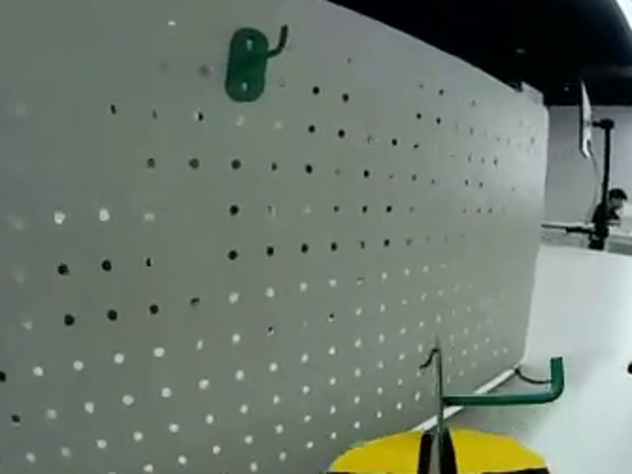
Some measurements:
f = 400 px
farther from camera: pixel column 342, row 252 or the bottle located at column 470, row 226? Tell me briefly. I can't tell, because I don't see any bottle.
